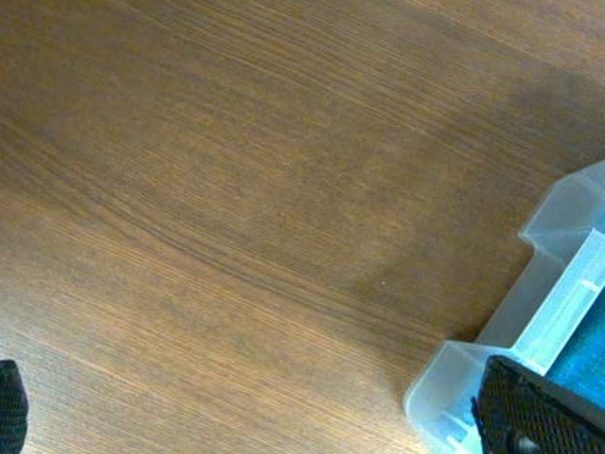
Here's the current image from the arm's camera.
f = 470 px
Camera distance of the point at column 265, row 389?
About 363 mm.
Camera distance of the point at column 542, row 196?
About 399 mm.
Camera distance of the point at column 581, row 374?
About 296 mm.
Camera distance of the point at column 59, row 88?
About 361 mm.
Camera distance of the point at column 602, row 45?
About 415 mm.
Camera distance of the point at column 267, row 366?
About 364 mm.
